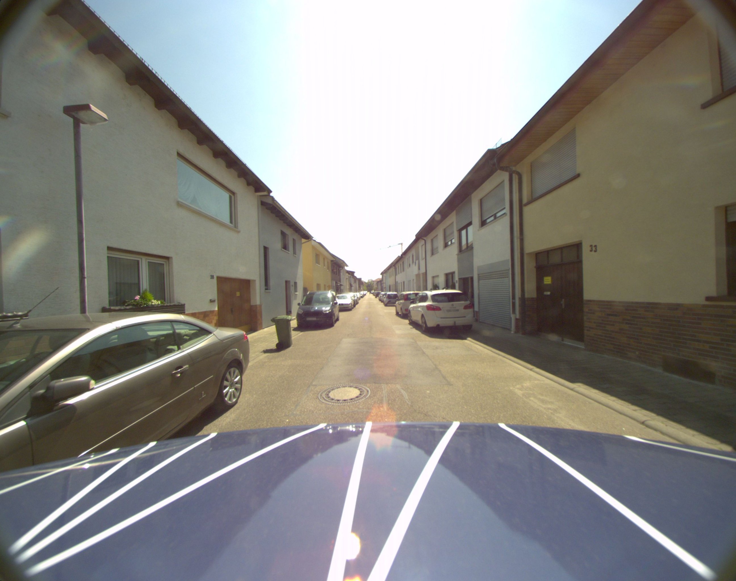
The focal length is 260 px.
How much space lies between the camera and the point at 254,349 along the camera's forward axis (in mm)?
8205

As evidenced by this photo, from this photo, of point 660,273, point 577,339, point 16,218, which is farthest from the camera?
point 577,339

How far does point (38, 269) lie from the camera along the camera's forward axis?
3817mm

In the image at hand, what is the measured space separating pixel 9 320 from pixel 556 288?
10.7 meters

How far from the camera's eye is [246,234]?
10.2 metres

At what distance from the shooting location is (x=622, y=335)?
16.4 feet

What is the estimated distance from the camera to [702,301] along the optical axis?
12.4 feet

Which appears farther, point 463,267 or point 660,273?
point 463,267

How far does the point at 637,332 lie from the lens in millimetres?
4705

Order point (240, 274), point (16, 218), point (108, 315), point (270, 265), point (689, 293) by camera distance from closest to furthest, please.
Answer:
point (16, 218)
point (689, 293)
point (108, 315)
point (240, 274)
point (270, 265)

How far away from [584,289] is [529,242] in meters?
2.45

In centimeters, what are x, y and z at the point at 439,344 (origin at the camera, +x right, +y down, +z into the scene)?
(223, 162, 820)

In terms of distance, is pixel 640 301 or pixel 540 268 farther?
pixel 540 268

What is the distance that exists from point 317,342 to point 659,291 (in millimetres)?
8245

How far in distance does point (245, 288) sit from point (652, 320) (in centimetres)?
1171

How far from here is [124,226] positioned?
5.17 m

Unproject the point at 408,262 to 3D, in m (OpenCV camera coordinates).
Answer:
(4.91, -3.87, 32.81)

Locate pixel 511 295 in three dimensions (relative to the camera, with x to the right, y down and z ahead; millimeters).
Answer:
(4832, 69, 8801)

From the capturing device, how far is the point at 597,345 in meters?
5.56

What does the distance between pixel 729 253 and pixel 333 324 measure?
10850 mm

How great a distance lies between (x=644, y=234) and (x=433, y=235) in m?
15.0

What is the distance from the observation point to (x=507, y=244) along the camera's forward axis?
353 inches

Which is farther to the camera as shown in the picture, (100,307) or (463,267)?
(463,267)
